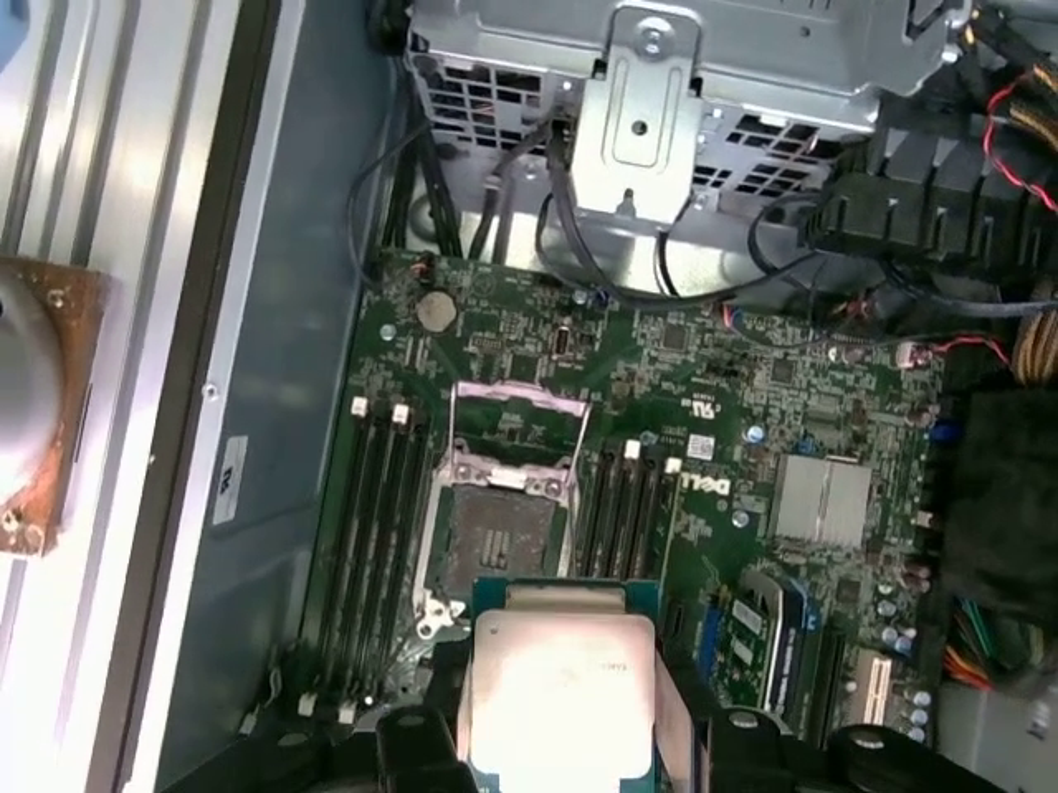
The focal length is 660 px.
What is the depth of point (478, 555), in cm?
33.1
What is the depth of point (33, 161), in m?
0.36
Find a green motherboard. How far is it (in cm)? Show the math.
Location: (534, 428)
Edges: (330, 472), (918, 525)
Span in pixels = √((918 - 330)² + (525 - 472)²) = 590 px
Physical span ≈ 30.3 cm
Distance from the camera = focal length · physical span / span in pixels = 660 · 30.3 / 590 = 33.9 cm
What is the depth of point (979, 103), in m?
0.26
